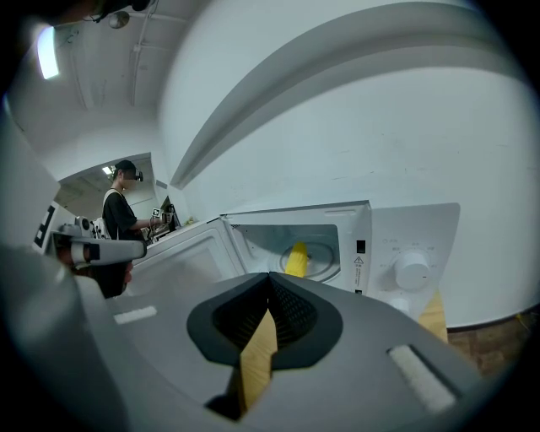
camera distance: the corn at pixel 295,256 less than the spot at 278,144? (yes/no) Yes
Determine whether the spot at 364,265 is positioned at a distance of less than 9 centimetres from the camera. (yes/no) No
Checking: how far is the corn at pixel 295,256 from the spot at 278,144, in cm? 51.2 centimetres
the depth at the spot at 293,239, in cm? 52.2 centimetres
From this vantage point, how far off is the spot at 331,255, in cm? 36.1 centimetres
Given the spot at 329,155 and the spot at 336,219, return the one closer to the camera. The spot at 336,219
